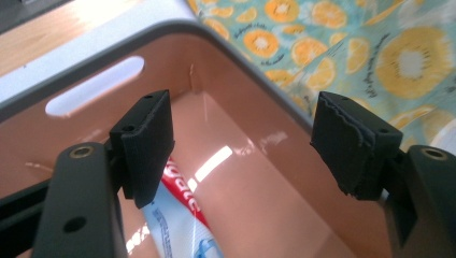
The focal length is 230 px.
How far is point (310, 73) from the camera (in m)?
0.259
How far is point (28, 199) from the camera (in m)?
0.068
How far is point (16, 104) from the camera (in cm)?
16.0
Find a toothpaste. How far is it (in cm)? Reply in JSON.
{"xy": [181, 233], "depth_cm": 16.9}
